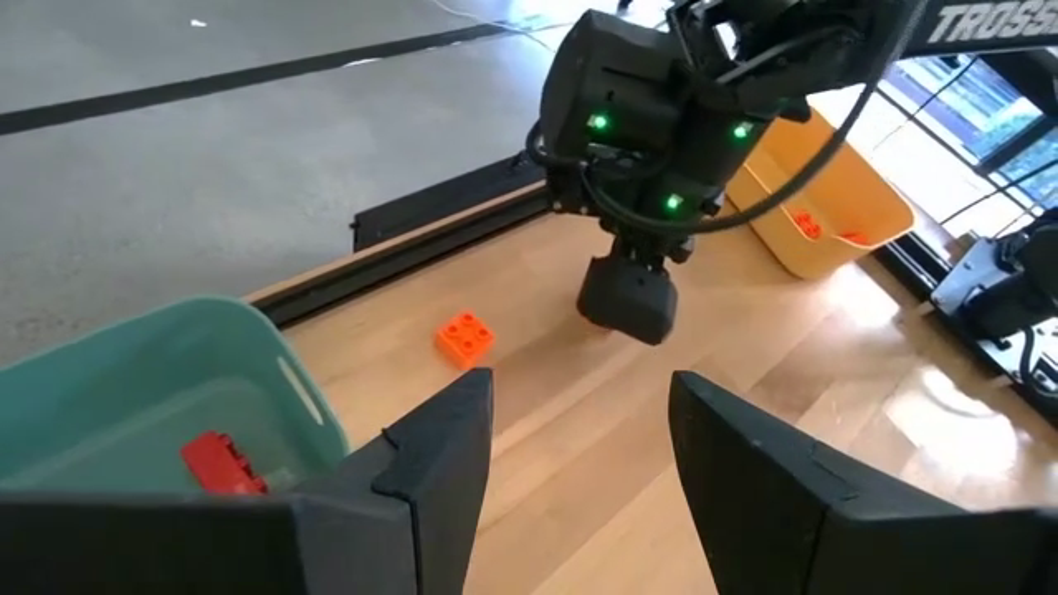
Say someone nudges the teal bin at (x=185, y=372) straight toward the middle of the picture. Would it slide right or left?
right
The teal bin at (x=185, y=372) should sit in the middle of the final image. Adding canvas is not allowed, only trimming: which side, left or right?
right
